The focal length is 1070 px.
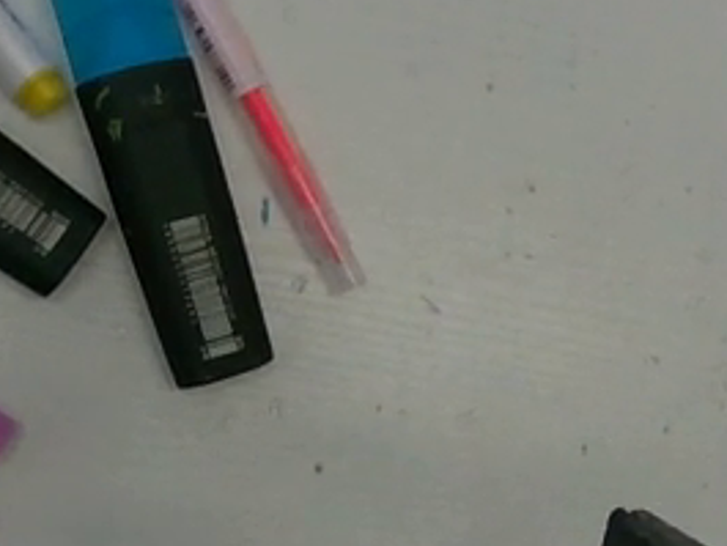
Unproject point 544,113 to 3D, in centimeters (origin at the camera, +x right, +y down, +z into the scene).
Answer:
(4.7, -4.1, 28.1)

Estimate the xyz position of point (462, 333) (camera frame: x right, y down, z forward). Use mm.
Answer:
(25, 16, 271)

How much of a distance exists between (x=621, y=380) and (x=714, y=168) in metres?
0.063

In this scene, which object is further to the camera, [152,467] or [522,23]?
[522,23]

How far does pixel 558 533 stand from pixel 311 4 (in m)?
0.148

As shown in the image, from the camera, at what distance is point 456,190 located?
0.899ft

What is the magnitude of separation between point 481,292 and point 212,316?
7.1 cm

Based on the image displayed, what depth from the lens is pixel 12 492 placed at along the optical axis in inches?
9.57

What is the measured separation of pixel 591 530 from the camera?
0.903 feet

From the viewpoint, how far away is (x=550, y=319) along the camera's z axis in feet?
0.909

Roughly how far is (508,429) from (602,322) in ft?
0.124

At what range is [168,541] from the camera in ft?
0.821

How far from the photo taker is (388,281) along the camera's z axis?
268mm

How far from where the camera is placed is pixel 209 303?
0.801 ft

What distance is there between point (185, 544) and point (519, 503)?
0.085m

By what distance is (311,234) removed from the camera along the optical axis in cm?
26.3

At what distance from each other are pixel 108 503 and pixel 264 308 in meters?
0.059

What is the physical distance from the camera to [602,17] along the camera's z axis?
287 millimetres

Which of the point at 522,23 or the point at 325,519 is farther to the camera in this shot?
the point at 522,23

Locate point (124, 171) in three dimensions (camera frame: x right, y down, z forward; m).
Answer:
(-0.053, -0.022, 0.241)
